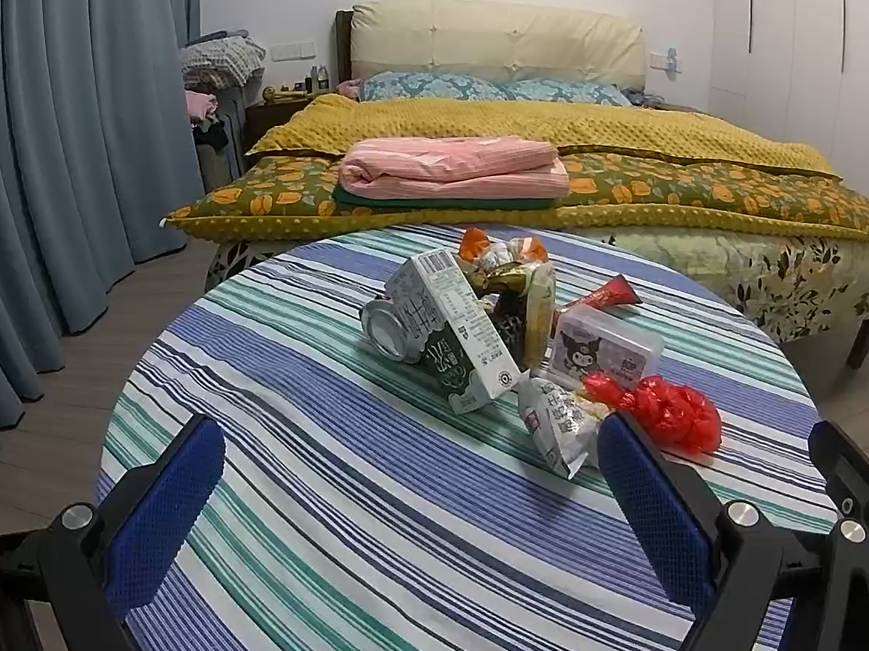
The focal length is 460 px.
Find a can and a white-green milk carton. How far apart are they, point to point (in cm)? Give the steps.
Can: pixel (386, 326), depth ≈ 39.3 cm
White-green milk carton: pixel (458, 332), depth ≈ 32.3 cm
Gap across the image ≈ 5.4 cm
Depth gap = 39.3 - 32.3 = 7.0 cm
Distance = √(gap across the image² + depth gap²) = √(5.4² + 7.0²) = 8.8 cm
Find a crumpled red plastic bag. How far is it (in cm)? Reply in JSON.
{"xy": [660, 411], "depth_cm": 29.6}
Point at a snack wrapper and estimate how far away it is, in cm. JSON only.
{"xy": [559, 422], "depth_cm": 28.0}
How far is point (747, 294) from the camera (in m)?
0.726
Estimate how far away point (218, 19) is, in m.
2.220
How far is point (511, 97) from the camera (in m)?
1.970
